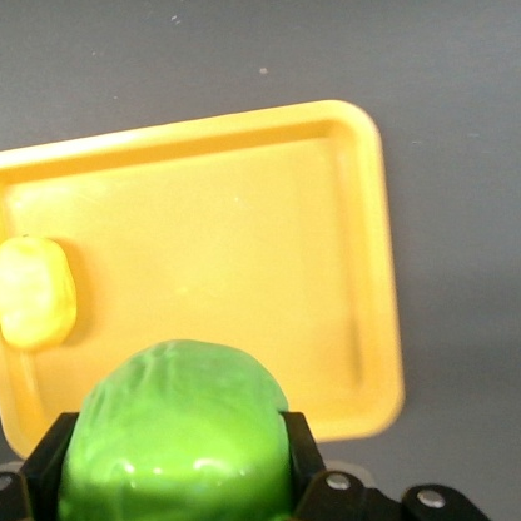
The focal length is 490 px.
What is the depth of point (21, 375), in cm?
40.0
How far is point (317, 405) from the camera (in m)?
0.407
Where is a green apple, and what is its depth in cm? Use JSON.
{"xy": [175, 450], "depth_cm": 11.7}
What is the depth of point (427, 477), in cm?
41.8
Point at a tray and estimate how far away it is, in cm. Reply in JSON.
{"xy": [201, 257], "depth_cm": 39.4}
